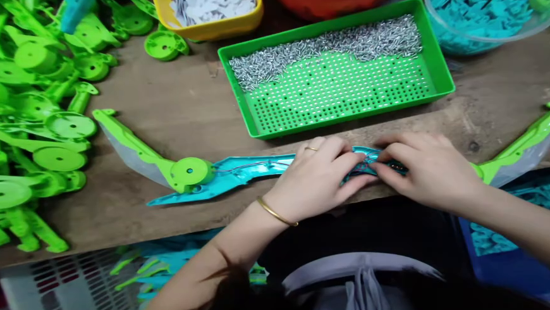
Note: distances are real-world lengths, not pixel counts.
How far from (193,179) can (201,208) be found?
65 millimetres

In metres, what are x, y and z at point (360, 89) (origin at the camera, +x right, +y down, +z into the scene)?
(0.109, -0.110, 0.253)

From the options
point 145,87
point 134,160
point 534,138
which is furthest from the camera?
point 145,87

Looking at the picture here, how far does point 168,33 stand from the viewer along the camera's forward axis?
1.081ft

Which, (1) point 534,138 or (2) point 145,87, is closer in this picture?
(1) point 534,138

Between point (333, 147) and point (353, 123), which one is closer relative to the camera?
point (333, 147)

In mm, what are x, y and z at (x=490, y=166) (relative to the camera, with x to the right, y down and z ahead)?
(246, 15, 188)

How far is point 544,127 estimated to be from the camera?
0.187 meters

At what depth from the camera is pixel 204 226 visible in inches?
11.94

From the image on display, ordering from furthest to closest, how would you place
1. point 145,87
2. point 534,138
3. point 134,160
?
point 145,87 → point 134,160 → point 534,138

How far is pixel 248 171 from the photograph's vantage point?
0.912ft

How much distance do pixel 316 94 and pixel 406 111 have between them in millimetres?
120

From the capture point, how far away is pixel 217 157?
306 millimetres

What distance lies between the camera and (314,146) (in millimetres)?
213

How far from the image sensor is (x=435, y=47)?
0.212 meters

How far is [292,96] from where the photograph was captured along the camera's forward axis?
0.274 m

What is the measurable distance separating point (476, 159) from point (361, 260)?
246mm

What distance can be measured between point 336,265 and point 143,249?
0.853 meters

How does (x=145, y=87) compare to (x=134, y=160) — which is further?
(x=145, y=87)

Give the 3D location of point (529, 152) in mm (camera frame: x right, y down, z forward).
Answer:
(295, -7, 184)

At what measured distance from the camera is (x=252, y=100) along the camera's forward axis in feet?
0.949

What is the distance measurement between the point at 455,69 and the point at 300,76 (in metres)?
0.193

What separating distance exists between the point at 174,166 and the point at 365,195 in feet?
0.817
